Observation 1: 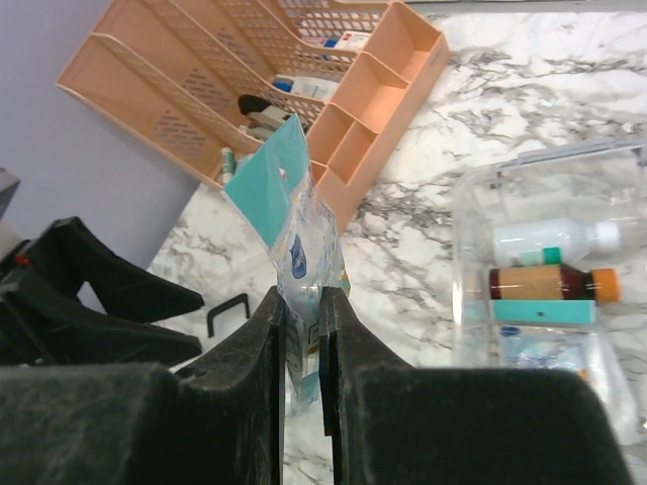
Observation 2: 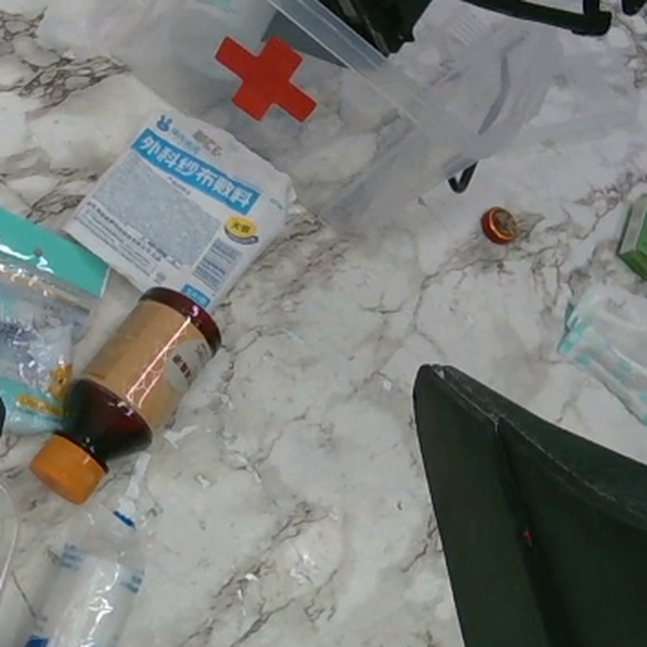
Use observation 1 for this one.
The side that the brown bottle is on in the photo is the right.
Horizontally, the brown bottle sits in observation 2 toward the left.
